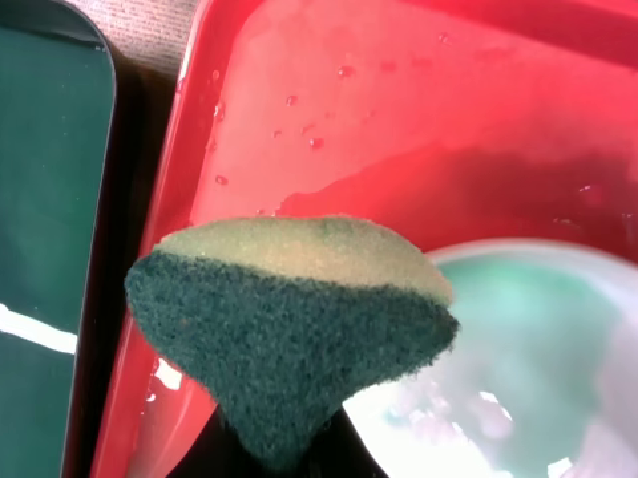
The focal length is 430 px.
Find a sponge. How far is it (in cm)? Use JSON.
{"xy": [289, 307], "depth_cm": 6.3}
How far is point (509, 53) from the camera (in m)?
0.161
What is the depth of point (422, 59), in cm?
16.4
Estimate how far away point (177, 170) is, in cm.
16.9
